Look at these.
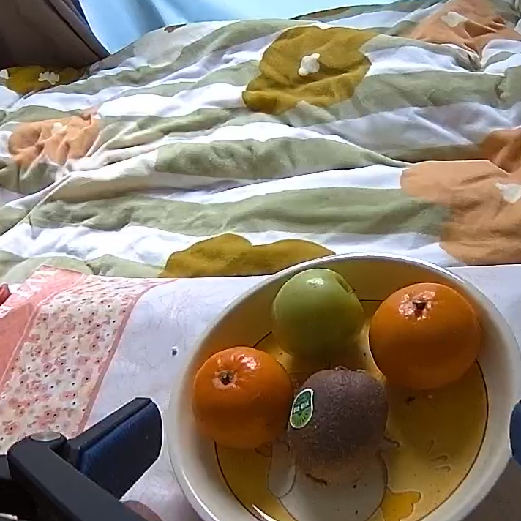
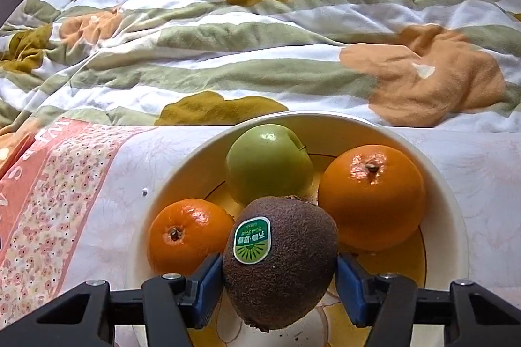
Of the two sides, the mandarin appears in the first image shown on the right.
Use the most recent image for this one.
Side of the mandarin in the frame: right.
